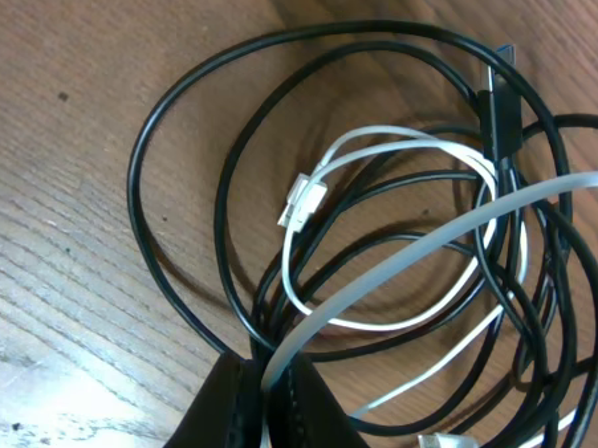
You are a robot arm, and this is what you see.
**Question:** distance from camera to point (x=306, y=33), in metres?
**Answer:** 0.194 metres

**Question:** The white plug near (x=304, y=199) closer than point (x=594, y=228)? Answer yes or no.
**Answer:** yes

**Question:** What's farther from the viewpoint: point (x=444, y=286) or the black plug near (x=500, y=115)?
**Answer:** point (x=444, y=286)

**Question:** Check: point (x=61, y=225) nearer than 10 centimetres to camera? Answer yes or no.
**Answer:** no

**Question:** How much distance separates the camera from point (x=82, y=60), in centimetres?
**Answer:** 16.9 centimetres

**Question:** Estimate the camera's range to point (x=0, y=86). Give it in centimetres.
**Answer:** 16.1 centimetres

